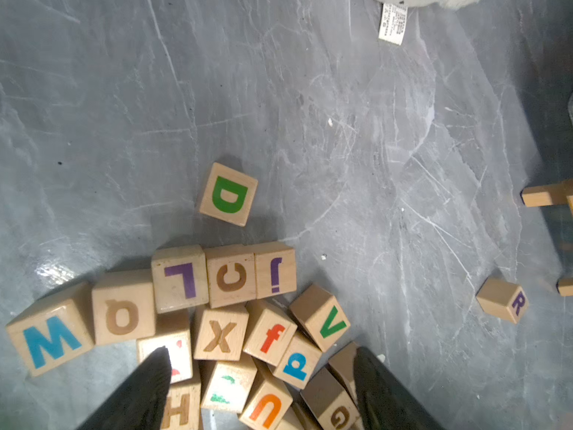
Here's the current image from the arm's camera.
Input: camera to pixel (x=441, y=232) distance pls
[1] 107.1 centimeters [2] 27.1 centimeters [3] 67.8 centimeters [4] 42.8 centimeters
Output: 2
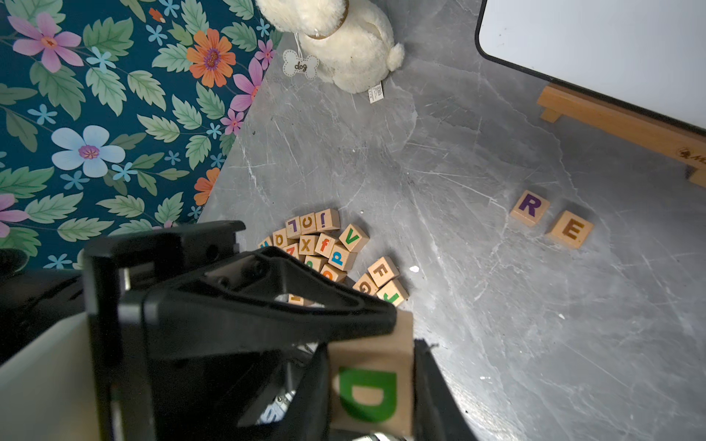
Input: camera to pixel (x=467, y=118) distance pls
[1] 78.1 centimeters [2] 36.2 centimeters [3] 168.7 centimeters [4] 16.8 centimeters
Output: 2
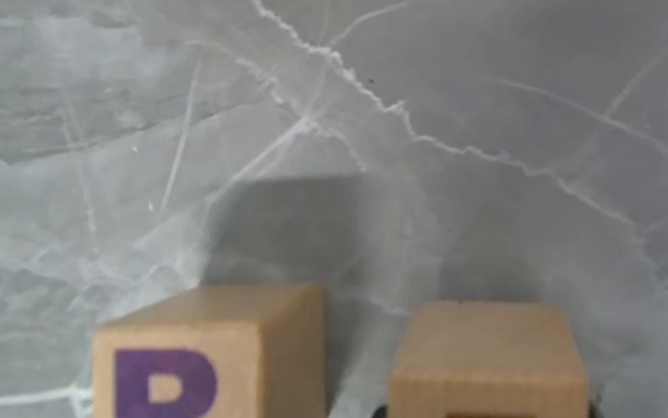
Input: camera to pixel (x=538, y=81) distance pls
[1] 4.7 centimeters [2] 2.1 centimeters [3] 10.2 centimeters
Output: 3
